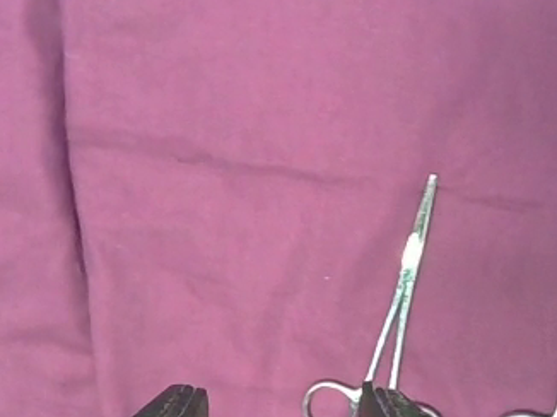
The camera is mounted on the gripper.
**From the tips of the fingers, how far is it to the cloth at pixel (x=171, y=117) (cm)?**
15.8 cm

